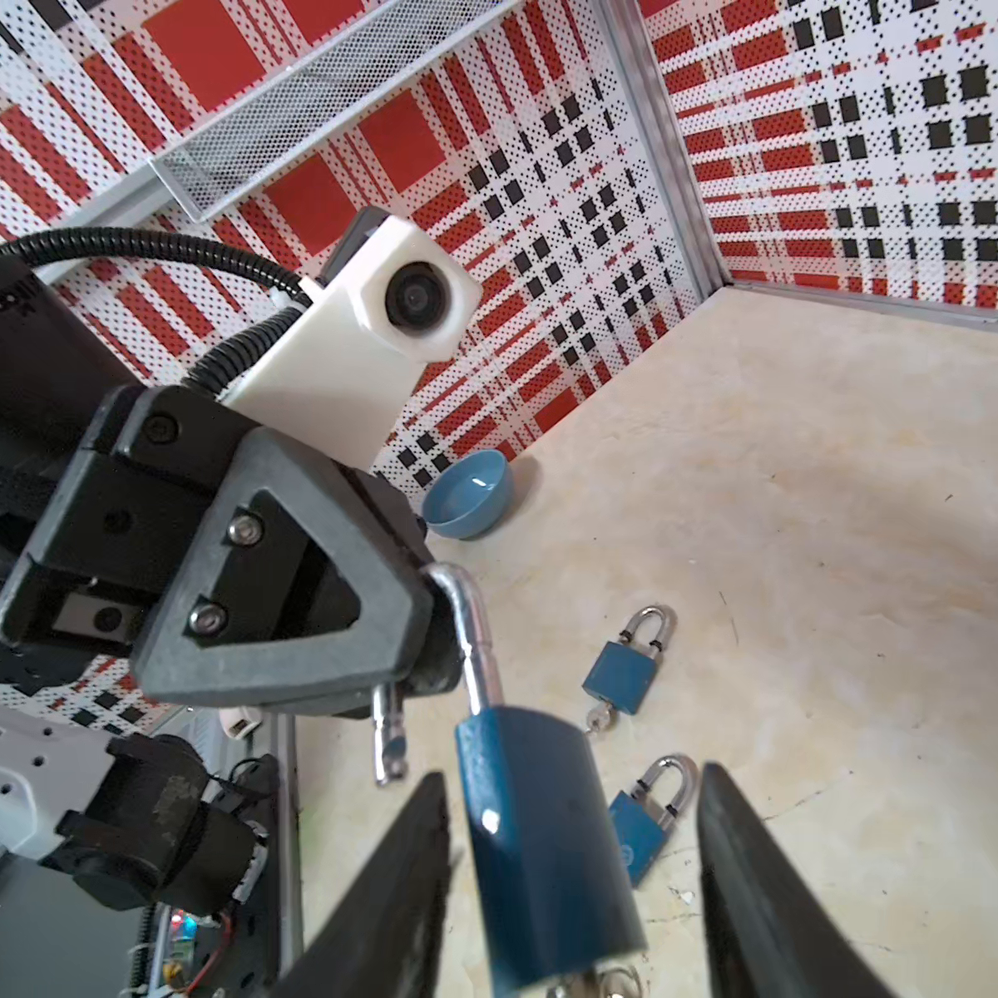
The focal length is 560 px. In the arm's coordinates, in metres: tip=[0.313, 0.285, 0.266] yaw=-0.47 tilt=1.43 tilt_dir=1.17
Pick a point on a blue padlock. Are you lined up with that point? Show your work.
Blue padlock: pixel (548, 842)
Going straight down, the gripper lands at: (560, 807)
Error right in the image ≈ 0.003 m
Error up in the image ≈ -0.011 m
Image right, in the arm's axes = (cos(yaw), sin(yaw)) = (cos(-0.47), sin(-0.47)) = (0.892, -0.453)
Image up, in the arm's axes = (-sin(yaw), cos(yaw)) = (0.453, 0.892)
Move = error right × image right + error up × image up = 0.003 × (0.892, -0.453) + (-0.011) × (0.453, 0.892) = (-0.002, -0.011) m
Goal = tip + move = (0.313, 0.285) + (-0.002, -0.011) = (0.311, 0.274) m
Length of the move = √((-0.002)² + (-0.011)²) = 0.011 m
Lined up (within 0.02 m)? 0.011 < 0.02, so yes
